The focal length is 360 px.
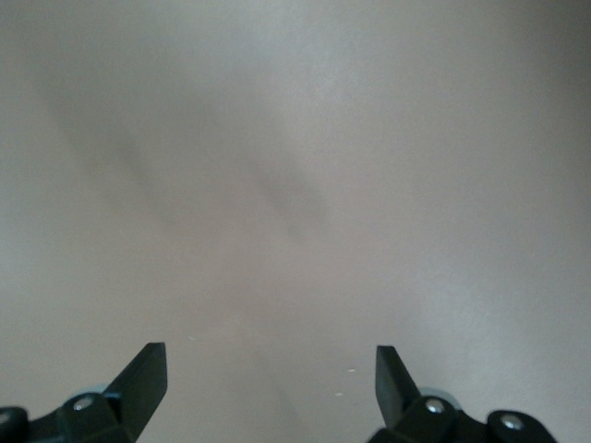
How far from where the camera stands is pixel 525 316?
0.265 m

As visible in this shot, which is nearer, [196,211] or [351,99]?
[351,99]

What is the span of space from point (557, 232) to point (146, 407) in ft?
0.923

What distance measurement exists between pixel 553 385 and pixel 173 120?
1.160 feet

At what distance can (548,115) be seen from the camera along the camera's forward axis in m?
0.248

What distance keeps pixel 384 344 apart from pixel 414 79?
19.9 centimetres

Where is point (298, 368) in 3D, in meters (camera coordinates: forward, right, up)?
(0.287, 0.001, -0.117)

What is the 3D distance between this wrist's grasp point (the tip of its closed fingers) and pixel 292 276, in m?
0.116

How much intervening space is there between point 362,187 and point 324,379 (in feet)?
0.510

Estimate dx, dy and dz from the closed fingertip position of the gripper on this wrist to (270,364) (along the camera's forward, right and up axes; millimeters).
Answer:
(125, -12, -55)

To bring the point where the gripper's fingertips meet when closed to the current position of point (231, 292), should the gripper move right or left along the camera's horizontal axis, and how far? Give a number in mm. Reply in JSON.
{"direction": "left", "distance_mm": 42}

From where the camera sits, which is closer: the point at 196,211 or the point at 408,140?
the point at 408,140

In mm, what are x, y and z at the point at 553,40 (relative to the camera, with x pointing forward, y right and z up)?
(243, 175, 125)

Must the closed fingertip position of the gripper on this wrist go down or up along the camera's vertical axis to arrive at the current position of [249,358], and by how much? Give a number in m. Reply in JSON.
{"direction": "down", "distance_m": 0.051}

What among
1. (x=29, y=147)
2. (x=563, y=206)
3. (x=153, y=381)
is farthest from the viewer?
(x=29, y=147)

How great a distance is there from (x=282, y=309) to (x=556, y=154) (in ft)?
0.755

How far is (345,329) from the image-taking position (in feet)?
0.916

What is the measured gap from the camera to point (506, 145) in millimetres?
253

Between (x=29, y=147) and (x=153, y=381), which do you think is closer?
(x=153, y=381)

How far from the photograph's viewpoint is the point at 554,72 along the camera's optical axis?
0.804 feet

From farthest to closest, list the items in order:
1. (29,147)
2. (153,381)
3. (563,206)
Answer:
(29,147), (563,206), (153,381)

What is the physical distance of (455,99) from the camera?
25.3cm

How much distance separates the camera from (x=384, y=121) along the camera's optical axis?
0.850ft

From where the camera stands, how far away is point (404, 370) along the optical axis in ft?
0.413

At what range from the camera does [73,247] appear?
29.4cm

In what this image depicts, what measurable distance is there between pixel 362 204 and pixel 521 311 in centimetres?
14.3

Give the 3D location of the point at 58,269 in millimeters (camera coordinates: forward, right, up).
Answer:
(297, -201, -39)
